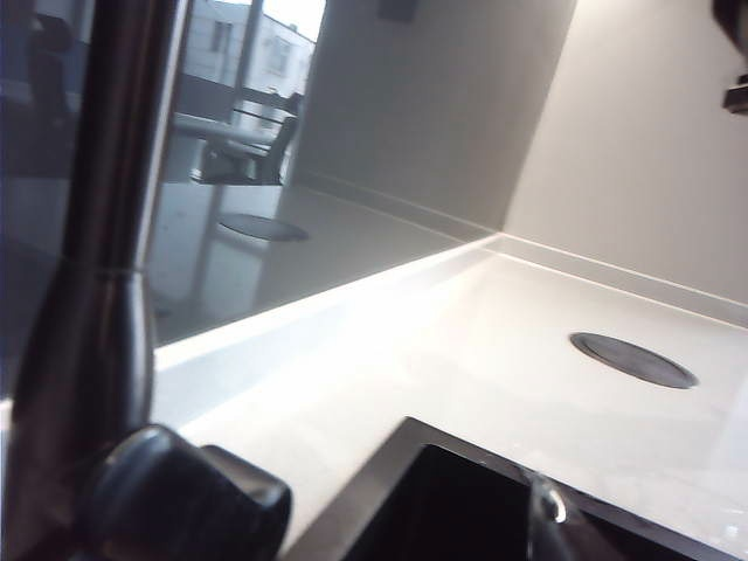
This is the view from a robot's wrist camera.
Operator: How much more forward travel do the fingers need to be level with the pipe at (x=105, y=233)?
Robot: 7.7 centimeters
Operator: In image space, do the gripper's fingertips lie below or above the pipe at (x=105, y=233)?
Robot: below
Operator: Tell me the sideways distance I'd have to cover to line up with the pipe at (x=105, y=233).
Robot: left 7.2 centimeters
